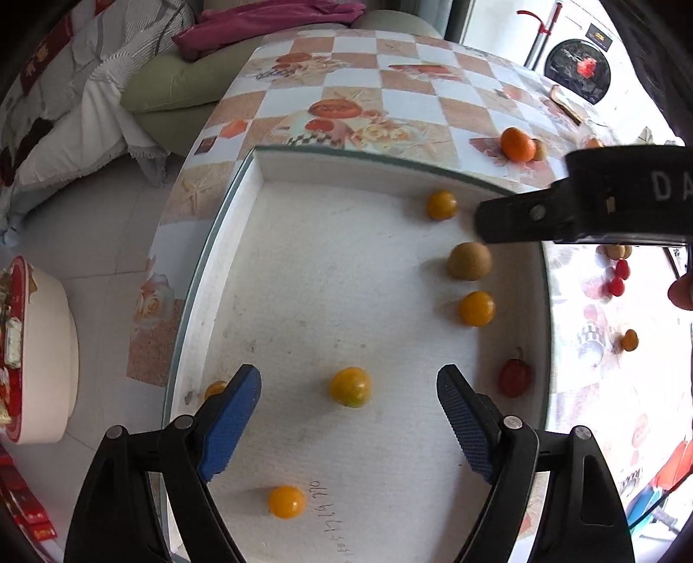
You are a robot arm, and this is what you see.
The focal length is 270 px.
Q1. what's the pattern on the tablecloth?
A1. checks with food and flower prints

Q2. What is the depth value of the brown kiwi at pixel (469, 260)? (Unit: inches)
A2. 5.9

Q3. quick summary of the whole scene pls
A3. A black gripper with blue pads is over a shallow white tray holding small orange-yellow fruits, a brown one and a dark red one. The tray sits on a table with a patterned cloth, and more small fruits lie on the cloth to the right. A green cushioned seat and a white washing machine are in the background.

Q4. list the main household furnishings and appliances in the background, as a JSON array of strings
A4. ["front-loading washing machine", "green cushioned seat", "table with a printed cloth"]

